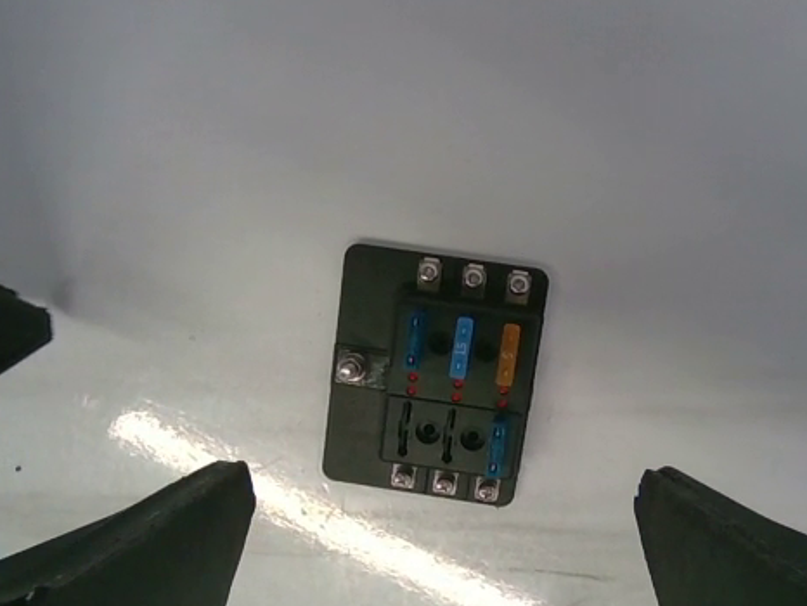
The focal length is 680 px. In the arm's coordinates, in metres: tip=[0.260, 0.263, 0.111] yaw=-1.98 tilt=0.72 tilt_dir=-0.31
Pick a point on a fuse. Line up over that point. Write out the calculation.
Fuse: at (511, 333)
Spot straight below the gripper: (463, 413)
Gap right in the picture ≈ 0.016 m
Gap up in the picture ≈ 0.028 m
Picture right, in the arm's axes = (cos(yaw), sin(yaw)) = (cos(-1.98), sin(-1.98)) = (-0.398, -0.917)
Picture up, in the arm's axes = (-sin(yaw), cos(yaw)) = (0.917, -0.398)
Move = gap right × picture right + gap up × picture up = 0.016 × (-0.398, -0.917) + 0.028 × (0.917, -0.398) = (0.019, -0.026) m
New position = tip + move = (0.260, 0.263) + (0.019, -0.026) = (0.279, 0.237) m
Length of the move = √(0.019² + (-0.026)²) = 0.032 m
Already lined up (within 0.02 m)? 0.032 ≥ 0.02, so no
